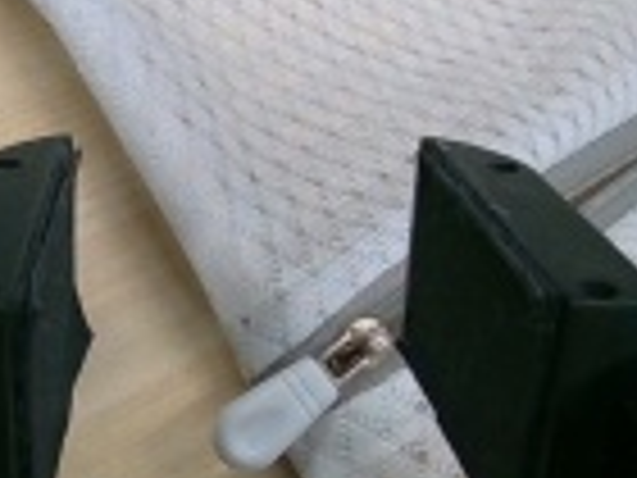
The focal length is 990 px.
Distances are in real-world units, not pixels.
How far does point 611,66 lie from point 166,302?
0.376 ft

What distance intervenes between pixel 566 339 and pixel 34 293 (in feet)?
0.143

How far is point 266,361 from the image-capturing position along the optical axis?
15.7 centimetres

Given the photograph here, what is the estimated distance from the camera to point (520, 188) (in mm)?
100

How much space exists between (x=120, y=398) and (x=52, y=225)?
0.066 metres

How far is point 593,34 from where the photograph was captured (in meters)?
0.224

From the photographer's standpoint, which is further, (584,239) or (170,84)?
(170,84)

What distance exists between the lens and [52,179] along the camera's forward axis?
9.8 centimetres

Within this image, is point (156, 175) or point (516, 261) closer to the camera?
point (516, 261)

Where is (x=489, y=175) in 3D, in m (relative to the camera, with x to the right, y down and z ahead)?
(0.017, -0.006, 0.103)

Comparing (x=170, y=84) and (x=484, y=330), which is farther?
(x=170, y=84)

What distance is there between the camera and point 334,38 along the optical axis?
0.200m

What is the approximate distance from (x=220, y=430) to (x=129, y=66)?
0.219 ft

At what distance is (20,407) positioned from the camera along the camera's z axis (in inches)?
3.14

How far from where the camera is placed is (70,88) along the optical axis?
178mm

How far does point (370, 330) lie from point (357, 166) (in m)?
0.034

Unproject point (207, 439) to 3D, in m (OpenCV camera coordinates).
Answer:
(-0.018, 0.031, 0.155)

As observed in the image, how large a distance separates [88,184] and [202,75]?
0.030m

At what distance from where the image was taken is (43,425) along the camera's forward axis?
3.35 inches

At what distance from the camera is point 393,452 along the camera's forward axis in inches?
6.33

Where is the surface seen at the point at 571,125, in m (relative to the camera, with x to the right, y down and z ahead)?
(0.050, -0.023, 0.208)
